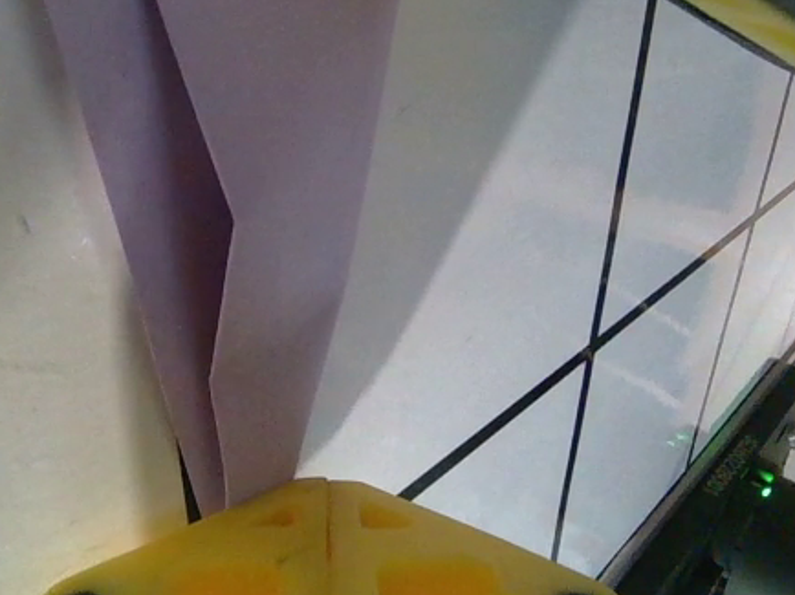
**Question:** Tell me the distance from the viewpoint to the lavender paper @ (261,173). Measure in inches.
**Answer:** 2.9

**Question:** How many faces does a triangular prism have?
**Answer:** Five faces

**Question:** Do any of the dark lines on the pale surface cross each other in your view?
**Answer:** Yes, they do.

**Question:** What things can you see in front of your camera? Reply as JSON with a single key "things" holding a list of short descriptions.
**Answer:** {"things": ["folded lavender sheet-like object", "pale surface with dark crossing lines", "yellow gripper parts", "black device with green lights"]}

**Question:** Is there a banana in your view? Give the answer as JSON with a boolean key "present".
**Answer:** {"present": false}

